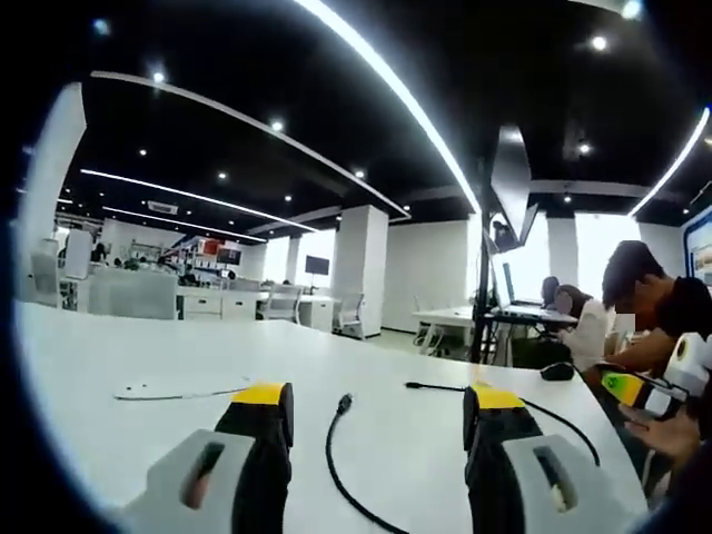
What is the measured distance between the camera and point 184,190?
145.42 inches

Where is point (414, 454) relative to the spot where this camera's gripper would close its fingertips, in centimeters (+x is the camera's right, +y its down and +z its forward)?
(4.7, 15.5, 8.1)

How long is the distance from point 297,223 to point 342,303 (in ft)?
11.240

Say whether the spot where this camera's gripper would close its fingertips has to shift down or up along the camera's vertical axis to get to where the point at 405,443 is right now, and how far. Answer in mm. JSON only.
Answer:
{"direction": "down", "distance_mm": 157}

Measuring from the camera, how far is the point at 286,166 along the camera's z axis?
3.441 meters

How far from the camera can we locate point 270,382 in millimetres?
365

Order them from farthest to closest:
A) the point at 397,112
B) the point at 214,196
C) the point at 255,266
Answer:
the point at 255,266 > the point at 214,196 > the point at 397,112

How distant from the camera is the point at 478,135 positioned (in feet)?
7.981

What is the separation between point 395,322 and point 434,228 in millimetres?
2348

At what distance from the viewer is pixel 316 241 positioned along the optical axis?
628.9cm

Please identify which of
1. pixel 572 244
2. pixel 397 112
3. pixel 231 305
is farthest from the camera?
pixel 572 244

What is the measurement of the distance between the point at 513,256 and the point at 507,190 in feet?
14.056

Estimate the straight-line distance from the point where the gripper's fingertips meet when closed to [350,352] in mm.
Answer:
556

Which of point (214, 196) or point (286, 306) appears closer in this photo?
point (286, 306)

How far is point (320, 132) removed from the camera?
8.855 feet

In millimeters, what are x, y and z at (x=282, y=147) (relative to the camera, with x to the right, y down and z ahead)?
(-1375, -1863, 2916)

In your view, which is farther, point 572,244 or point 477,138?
point 572,244

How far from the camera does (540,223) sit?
3.844 meters

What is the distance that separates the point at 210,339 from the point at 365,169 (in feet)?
11.959

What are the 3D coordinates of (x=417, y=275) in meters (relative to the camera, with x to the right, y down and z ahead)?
(0.969, 0.044, 5.255)

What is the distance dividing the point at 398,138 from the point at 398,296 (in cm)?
358.5

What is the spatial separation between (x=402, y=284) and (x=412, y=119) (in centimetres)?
374.2

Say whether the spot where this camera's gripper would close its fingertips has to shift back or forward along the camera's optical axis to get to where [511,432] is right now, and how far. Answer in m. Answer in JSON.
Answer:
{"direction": "back", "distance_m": 0.060}

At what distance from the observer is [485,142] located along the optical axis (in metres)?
2.553

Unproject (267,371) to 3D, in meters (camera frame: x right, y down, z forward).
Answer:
(-0.219, 0.199, 0.413)

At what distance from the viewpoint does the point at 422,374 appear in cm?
49.4

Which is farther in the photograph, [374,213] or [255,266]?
[255,266]
